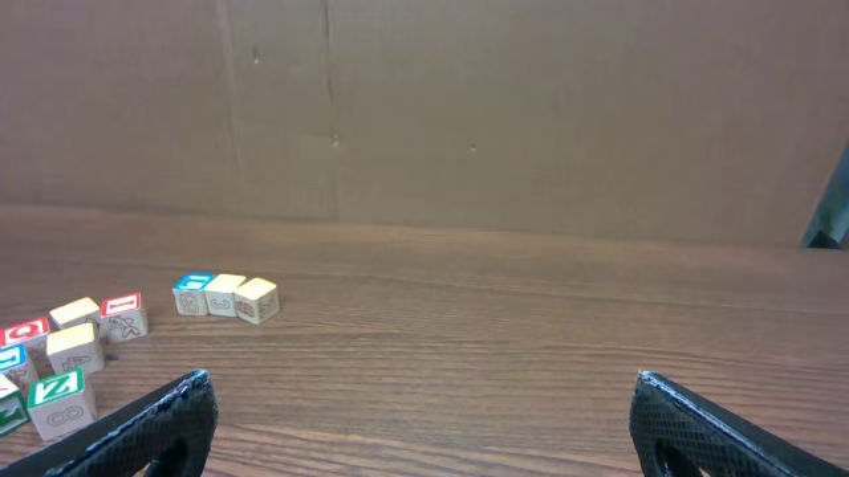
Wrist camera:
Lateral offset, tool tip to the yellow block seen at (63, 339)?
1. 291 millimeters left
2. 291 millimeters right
1
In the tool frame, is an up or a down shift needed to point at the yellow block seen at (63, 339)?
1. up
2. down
2
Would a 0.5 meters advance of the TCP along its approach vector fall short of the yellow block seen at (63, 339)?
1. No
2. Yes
1
